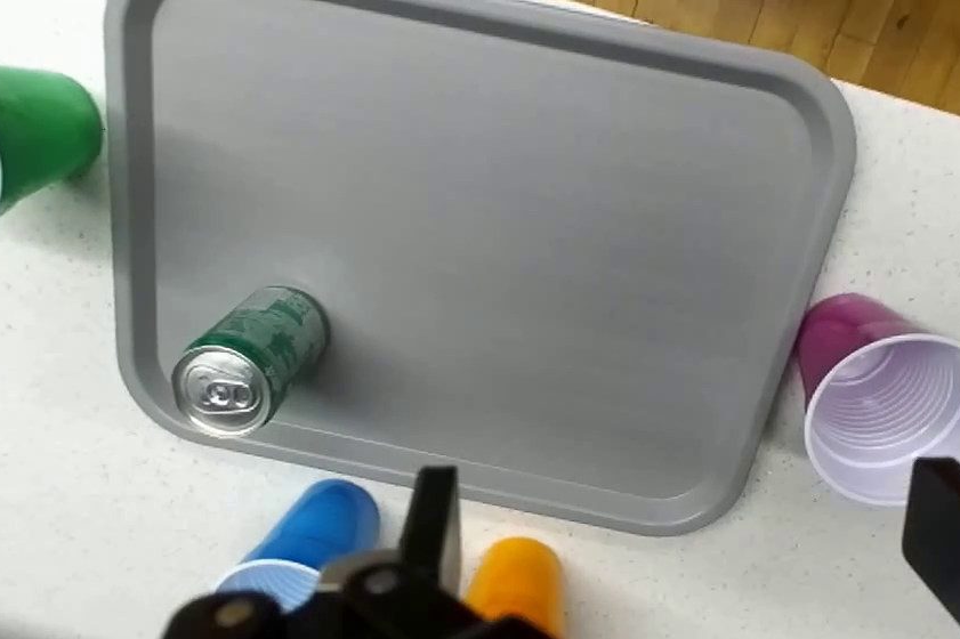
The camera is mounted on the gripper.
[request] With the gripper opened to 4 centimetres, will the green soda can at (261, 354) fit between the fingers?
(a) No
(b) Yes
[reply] (a)
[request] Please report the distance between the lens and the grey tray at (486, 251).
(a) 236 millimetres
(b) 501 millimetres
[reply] (b)
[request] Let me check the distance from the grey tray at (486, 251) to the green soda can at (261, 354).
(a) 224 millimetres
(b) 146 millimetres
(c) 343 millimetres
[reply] (b)
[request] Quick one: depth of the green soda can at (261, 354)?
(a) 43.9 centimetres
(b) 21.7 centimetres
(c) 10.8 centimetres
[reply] (a)
